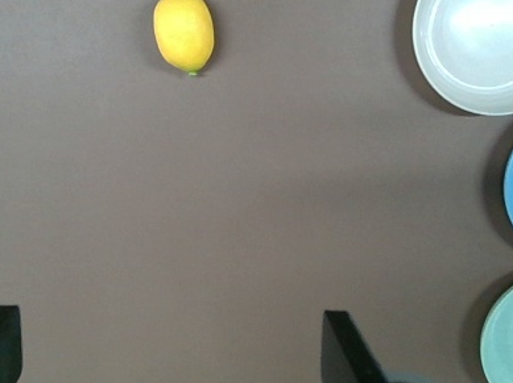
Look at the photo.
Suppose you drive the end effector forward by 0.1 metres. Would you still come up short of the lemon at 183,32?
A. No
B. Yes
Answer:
B. Yes
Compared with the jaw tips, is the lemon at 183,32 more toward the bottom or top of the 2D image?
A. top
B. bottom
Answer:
A. top
